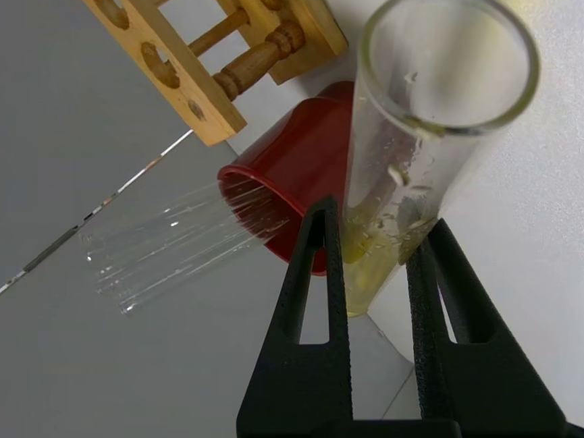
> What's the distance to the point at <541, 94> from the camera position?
I'd say 18.1 centimetres.
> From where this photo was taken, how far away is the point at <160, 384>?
About 41.1 centimetres from the camera.
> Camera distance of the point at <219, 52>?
Its depth is about 32.5 centimetres.
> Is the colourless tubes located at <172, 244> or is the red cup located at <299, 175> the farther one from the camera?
The colourless tubes.
